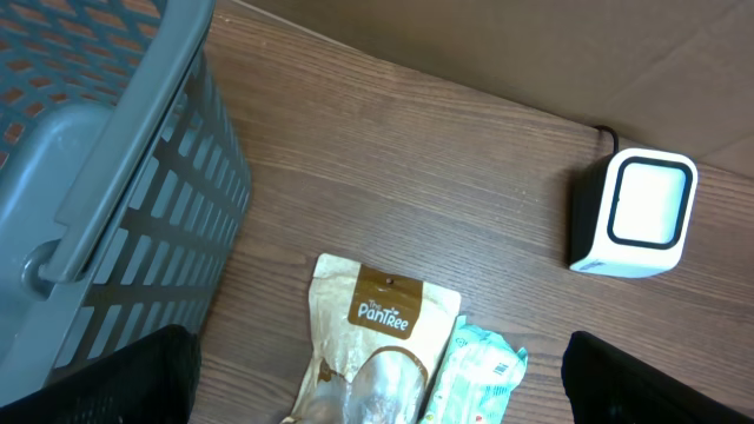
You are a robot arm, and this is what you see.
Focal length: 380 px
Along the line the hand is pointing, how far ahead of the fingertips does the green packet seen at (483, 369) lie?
The green packet seen at (483, 369): 19.8 cm.
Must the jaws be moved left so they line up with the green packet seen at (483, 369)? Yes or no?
No
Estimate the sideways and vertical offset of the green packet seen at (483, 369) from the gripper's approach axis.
It's 10.3 cm right and 23.0 cm down.
